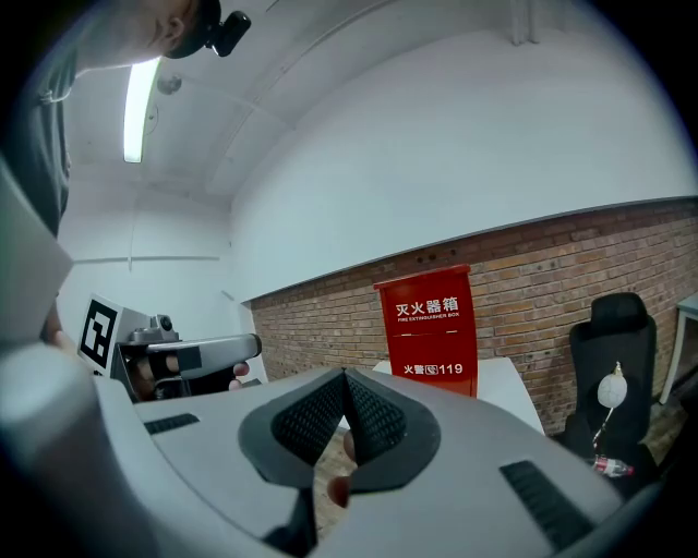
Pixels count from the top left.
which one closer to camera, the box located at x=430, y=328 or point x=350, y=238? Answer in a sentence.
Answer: From the camera's viewpoint, the closer of the box located at x=430, y=328 and point x=350, y=238 is the box located at x=430, y=328.
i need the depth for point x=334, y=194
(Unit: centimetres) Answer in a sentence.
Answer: Along the camera's viewing axis, point x=334, y=194 is 112.1 cm out.
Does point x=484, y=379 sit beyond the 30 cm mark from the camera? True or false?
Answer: True.
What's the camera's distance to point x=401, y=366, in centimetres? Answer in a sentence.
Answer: The range from the camera to point x=401, y=366 is 62.0 cm.
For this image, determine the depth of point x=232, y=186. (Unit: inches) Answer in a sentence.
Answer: The range from the camera to point x=232, y=186 is 82.7 in.
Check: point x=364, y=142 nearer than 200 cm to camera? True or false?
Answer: True.
